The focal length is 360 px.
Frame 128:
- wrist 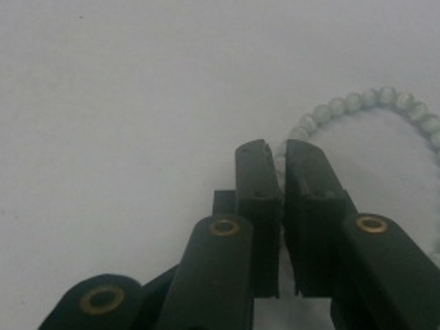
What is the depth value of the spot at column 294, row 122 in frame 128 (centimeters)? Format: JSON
{"estimate_cm": 11.7}
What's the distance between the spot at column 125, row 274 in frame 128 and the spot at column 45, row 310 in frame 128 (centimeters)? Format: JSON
{"estimate_cm": 2.4}
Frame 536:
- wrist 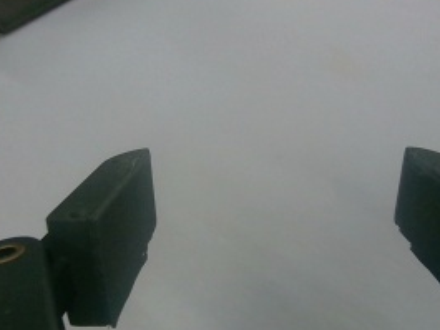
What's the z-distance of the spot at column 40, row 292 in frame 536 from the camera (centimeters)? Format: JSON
{"estimate_cm": 5.9}
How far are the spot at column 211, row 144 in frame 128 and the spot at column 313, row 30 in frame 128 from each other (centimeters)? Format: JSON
{"estimate_cm": 5.9}
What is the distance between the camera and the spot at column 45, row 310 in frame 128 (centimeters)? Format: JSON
{"estimate_cm": 10.2}
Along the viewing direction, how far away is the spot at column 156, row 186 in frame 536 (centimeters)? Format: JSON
{"estimate_cm": 19.0}
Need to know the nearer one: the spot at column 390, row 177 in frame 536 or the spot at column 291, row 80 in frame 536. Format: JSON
{"estimate": "spot at column 390, row 177 in frame 536"}
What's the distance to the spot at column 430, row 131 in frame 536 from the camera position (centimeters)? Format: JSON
{"estimate_cm": 20.6}
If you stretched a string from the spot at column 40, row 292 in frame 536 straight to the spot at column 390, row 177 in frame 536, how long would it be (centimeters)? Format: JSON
{"estimate_cm": 17.6}
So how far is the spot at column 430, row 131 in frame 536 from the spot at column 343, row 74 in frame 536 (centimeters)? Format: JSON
{"estimate_cm": 7.0}
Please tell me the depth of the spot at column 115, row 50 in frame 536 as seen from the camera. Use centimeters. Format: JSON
{"estimate_cm": 26.7}
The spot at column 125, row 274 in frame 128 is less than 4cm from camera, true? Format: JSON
{"estimate": false}
